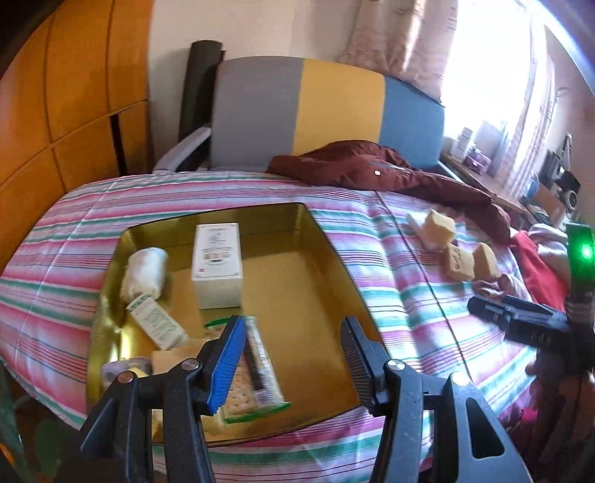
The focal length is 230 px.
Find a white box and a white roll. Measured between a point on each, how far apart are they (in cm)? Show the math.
White box: at (218, 264), depth ≈ 22.9 cm
White roll: at (145, 269), depth ≈ 22.1 cm
Offset in the image plane ≈ 9.0 cm
Depth offset = 22.9 - 22.1 = 0.8 cm
Straight-line distance = sqrt(offset in the image plane^2 + depth offset^2) = sqrt(9.0^2 + 0.8^2) = 9.0 cm
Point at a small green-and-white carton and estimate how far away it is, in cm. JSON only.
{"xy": [154, 323], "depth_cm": 18.6}
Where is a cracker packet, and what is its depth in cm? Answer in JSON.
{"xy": [257, 375], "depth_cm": 18.2}
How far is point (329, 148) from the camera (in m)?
0.583
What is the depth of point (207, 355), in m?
0.082
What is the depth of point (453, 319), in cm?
26.4
